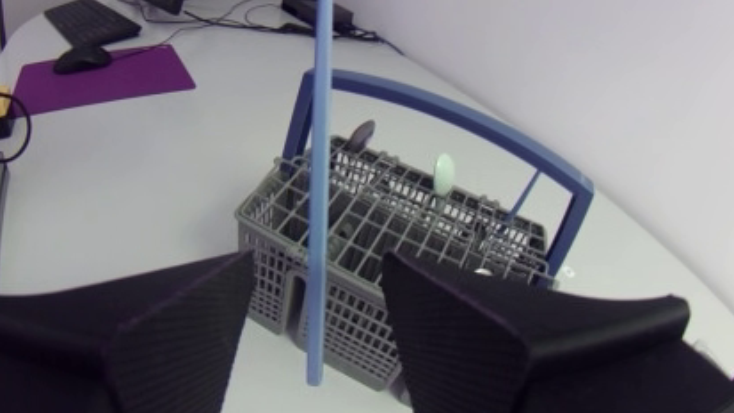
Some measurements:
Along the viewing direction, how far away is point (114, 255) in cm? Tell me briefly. Depth: 34.7 centimetres.
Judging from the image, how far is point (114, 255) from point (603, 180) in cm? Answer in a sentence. They're about 77.6 centimetres apart.
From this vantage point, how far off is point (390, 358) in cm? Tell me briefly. Estimated at 27.9 centimetres.
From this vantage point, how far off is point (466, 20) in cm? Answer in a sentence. That's 82.3 centimetres.
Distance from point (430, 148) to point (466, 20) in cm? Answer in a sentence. The distance is about 38.4 centimetres.
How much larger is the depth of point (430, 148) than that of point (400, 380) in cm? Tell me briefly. Just about 33.8 centimetres.
